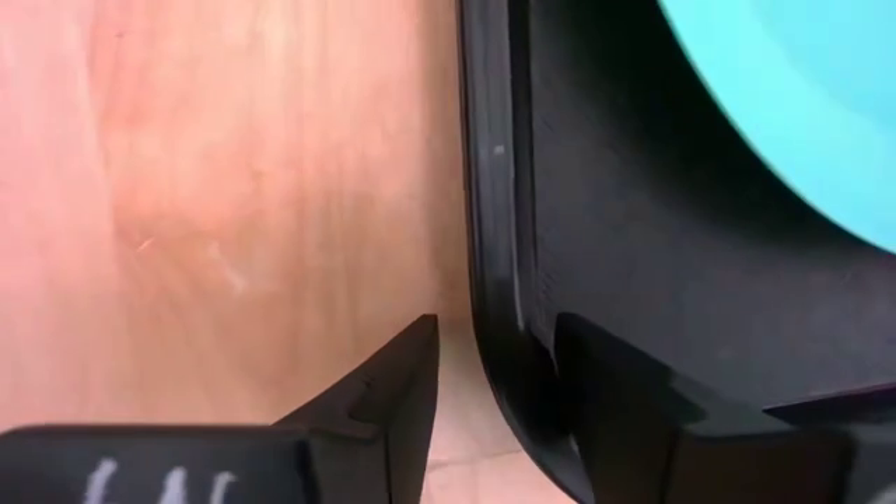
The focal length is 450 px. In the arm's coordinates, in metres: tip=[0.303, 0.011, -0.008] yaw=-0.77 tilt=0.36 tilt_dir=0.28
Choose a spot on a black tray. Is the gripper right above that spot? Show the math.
Black tray: at (493, 210)
Spot straight below the gripper: (493, 330)
Error right in the image: about -0.005 m
Error up in the image: about 0.028 m
Image right, in the arm's axes = (cos(yaw), sin(yaw)) = (cos(-0.77), sin(-0.77)) = (0.718, -0.696)
Image up, in the arm's axes = (-sin(yaw), cos(yaw)) = (0.696, 0.718)
Move = error right * image right + error up * image up = -0.005 * (0.718, -0.696) + 0.028 * (0.696, 0.718) = (0.016, 0.024) m
Goal = tip + move = (0.303, 0.011) + (0.016, 0.024) = (0.319, 0.035) m
Length of the move = sqrt(0.016^2 + 0.024^2) = 0.029 m
Lined up (within 0.02 m)? 0.029 >= 0.02, so no
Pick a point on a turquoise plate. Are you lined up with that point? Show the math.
Turquoise plate: at (798, 84)
Spot straight below the gripper: (493, 330)
Error right in the image: about 0.068 m
Error up in the image: about 0.058 m
Image right, in the arm's axes = (cos(yaw), sin(yaw)) = (cos(-0.77), sin(-0.77)) = (0.718, -0.696)
Image up, in the arm's axes = (-sin(yaw), cos(yaw)) = (0.696, 0.718)
Move = error right * image right + error up * image up = 0.068 * (0.718, -0.696) + 0.058 * (0.696, 0.718) = (0.089, -0.006) m
Goal = tip + move = (0.303, 0.011) + (0.089, -0.006) = (0.392, 0.005) m
Length of the move = sqrt(0.089^2 + (-0.006)^2) = 0.089 m
Lined up (within 0.02 m)? 0.089 >= 0.02, so no
